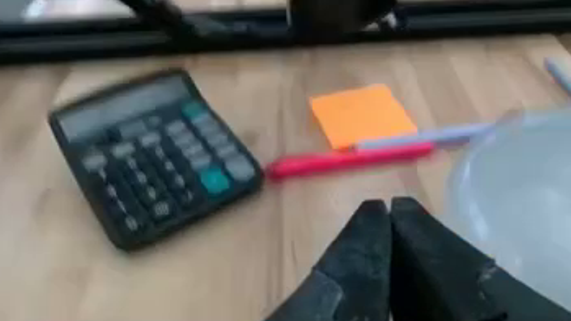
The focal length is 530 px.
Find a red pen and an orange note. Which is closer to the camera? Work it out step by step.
Red pen: at (293, 166), depth: about 40.1 cm
Orange note: at (362, 115), depth: about 46.1 cm
Compare the depths: 40.1 < 46.1
Closer: red pen
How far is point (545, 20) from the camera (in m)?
0.577
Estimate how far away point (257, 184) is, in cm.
38.2
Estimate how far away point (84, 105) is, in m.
0.413
